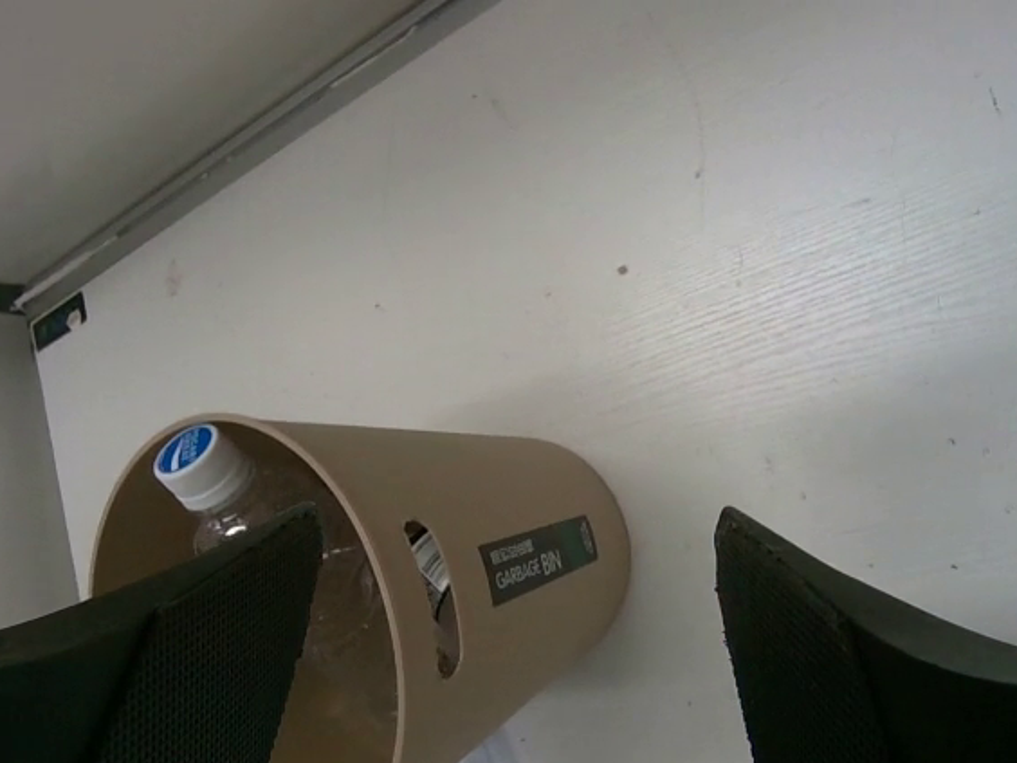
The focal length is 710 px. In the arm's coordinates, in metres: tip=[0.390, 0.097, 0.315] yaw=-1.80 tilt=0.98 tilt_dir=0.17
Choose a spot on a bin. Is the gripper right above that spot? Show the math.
Bin: at (523, 522)
Going straight down, the gripper lands at: (793, 470)
Error right in the image ≈ -0.101 m
Error up in the image ≈ -0.024 m
Image right, in the arm's axes = (cos(yaw), sin(yaw)) = (cos(-1.80), sin(-1.80)) = (-0.227, -0.974)
Image up, in the arm's axes = (-sin(yaw), cos(yaw)) = (0.974, -0.227)
Move = error right × image right + error up × image up = -0.101 × (-0.227, -0.974) + (-0.024) × (0.974, -0.227) = (0.000, 0.104) m
Goal = tip + move = (0.390, 0.097) + (0.000, 0.104) = (0.390, 0.201) m
Distance to move = √(0.000² + 0.104²) = 0.104 m
Lined up (within 0.02 m)? 0.104 ≥ 0.02, so no
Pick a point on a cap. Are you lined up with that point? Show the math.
Cap: at (199, 464)
Going straight down, the gripper lands at: (793, 470)
Error right in the image ≈ -0.174 m
Error up in the image ≈ 0.007 m
Image right, in the arm's axes = (cos(yaw), sin(yaw)) = (cos(-1.80), sin(-1.80)) = (-0.227, -0.974)
Image up, in the arm's axes = (-sin(yaw), cos(yaw)) = (0.974, -0.227)
Move = error right × image right + error up × image up = -0.174 × (-0.227, -0.974) + 0.007 × (0.974, -0.227) = (0.046, 0.168) m
Goal = tip + move = (0.390, 0.097) + (0.046, 0.168) = (0.436, 0.265) m
Distance to move = √(0.046² + 0.168²) = 0.174 m
Lined up (within 0.02 m)? 0.174 ≥ 0.02, so no
